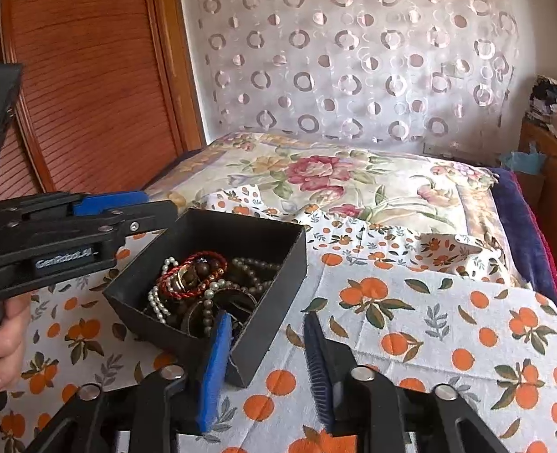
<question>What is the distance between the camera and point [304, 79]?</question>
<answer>From the viewpoint of this photo, point [304, 79] is 179.9 cm away.</answer>
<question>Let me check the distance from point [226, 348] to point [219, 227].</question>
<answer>Measured point to point, point [226, 348] and point [219, 227] are 18.6 cm apart.</answer>
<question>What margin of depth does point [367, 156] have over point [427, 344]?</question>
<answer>Seen from the camera, point [367, 156] lies further off than point [427, 344] by about 96.4 cm.</answer>
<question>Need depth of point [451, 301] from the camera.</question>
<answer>Seen from the camera, point [451, 301] lies at a depth of 21.5 cm.</answer>
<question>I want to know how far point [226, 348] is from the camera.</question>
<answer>The image puts point [226, 348] at a depth of 9.3 cm.</answer>
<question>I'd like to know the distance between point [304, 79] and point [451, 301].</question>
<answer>Measured in 3D, the distance from point [304, 79] to point [451, 301] is 193.4 cm.</answer>
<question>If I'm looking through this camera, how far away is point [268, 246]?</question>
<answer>From where the picture was taken, point [268, 246] is about 25.6 cm away.</answer>
